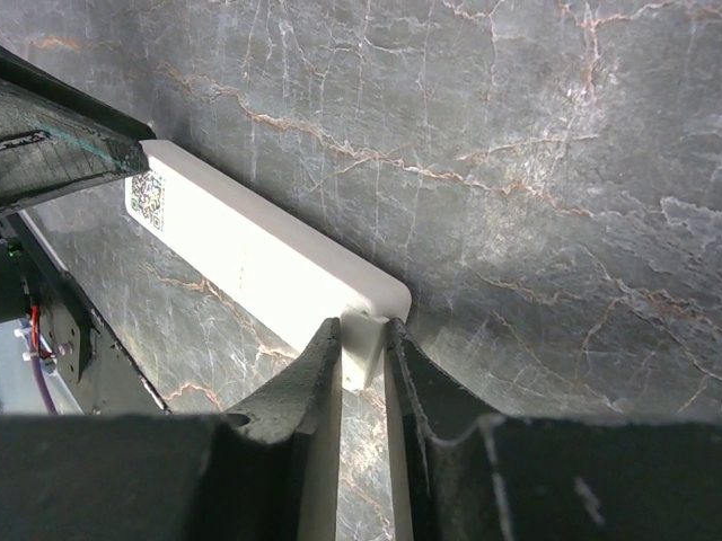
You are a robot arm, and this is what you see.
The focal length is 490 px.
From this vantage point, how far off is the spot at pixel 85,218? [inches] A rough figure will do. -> 13 in
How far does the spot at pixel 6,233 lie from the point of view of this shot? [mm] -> 415 mm
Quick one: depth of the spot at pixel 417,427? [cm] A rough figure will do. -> 7 cm
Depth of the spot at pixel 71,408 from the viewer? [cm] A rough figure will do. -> 43 cm
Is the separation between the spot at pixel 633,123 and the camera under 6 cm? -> nope
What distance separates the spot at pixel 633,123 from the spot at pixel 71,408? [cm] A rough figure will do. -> 48 cm
